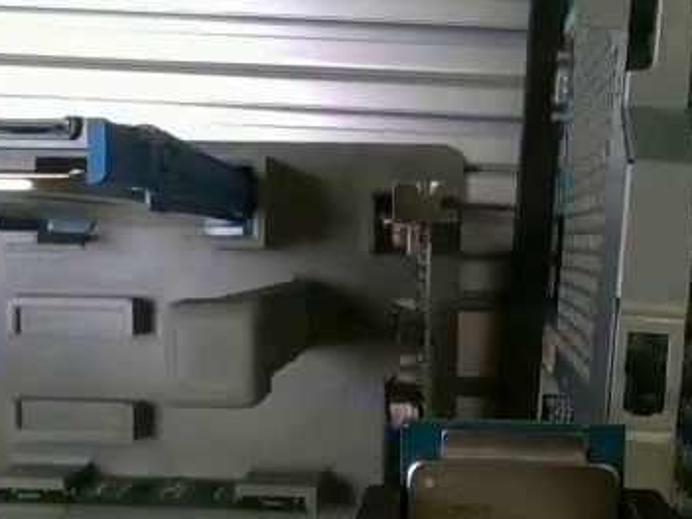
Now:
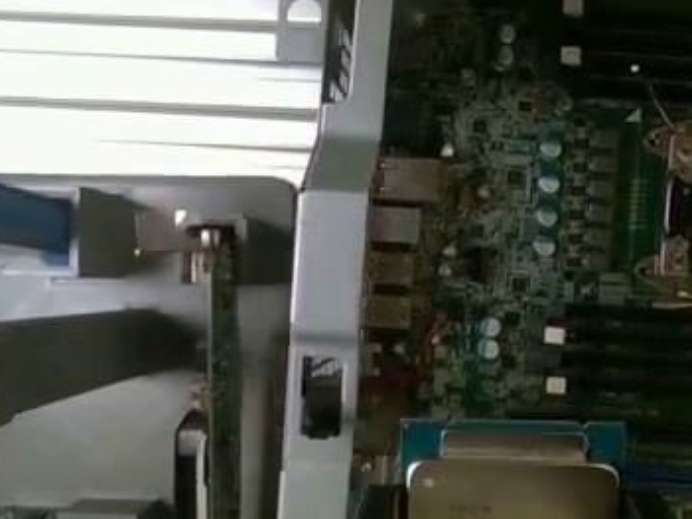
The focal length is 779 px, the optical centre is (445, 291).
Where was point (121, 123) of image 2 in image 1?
[285, 88]
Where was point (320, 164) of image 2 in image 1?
[638, 134]
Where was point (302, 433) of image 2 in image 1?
[626, 409]
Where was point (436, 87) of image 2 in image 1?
hidden
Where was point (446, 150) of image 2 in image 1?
hidden
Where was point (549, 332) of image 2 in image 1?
out of view
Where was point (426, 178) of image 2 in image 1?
hidden
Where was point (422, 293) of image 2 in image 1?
hidden
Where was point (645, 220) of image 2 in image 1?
out of view
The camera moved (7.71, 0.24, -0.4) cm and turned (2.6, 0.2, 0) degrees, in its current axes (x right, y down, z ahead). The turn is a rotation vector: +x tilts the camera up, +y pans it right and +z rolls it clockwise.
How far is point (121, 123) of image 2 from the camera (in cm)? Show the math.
In image 1: (285, 88)
Lens distortion: small
Corrected for the turn = (285, 88) rotated by (-2.6, -0.2, 0) degrees = (284, 125)
Parallax in x = 284 - 121 = 163 px
Pixels from centre = 284 - 445 = -161 px
Depth = (focal length * move right - pixels from centre * move ahead) / parallax = (779 * 7.71 - (-161) * (-0.4)) / 163 = (6006.09 - 64.4) / 163 = 5941.69 / 163 = 36.5 cm
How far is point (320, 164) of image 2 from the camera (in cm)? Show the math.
In image 1: (638, 134)
Lens distortion: small
Corrected for the turn = (638, 134) rotated by (-2.6, -0.2, 0) degrees = (634, 171)
Parallax in x = 634 - 320 = 314 px
Pixels from centre = 634 - 445 = 189 px
Depth = (focal length * move right - pixels from centre * move ahead) / parallax = (779 * 7.71 - 189 * (-0.4)) / 314 = (6006.09 - (-75.6)) / 314 = 6081.69 / 314 = 19.4 cm
